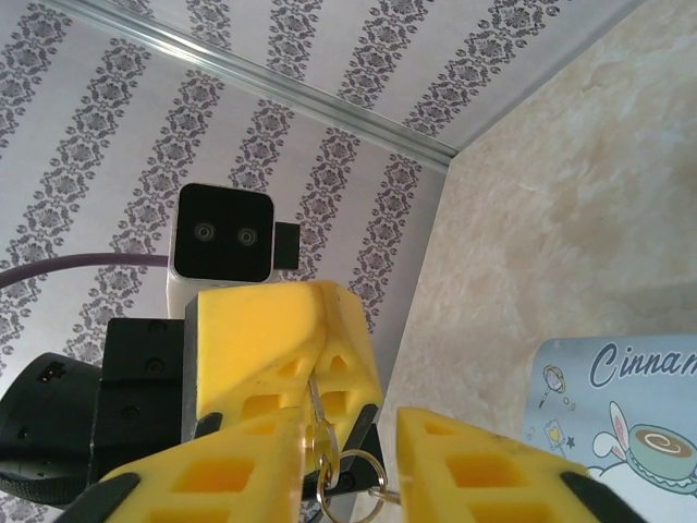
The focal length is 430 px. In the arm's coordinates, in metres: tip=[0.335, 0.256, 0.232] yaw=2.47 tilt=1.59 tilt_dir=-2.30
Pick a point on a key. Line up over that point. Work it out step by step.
Key: pixel (317, 406)
Spot straight below the gripper: right of the picture
Gap right in the picture ≈ -0.008 m
Gap up in the picture ≈ 0.014 m
Picture right, in the arm's axes = (cos(yaw), sin(yaw)) = (cos(2.47), sin(2.47)) = (-0.783, 0.622)
Picture up, in the arm's axes = (-sin(yaw), cos(yaw)) = (-0.622, -0.783)
Move = gap right × picture right + gap up × picture up = -0.008 × (-0.783, 0.622) + 0.014 × (-0.622, -0.783) = (-0.002, -0.016) m
Goal = tip + move = (0.335, 0.256) + (-0.002, -0.016) = (0.333, 0.240) m
Distance to move = √((-0.002)² + (-0.016)²) = 0.016 m
Lined up already (within 0.02 m)? 0.016 < 0.02, so yes
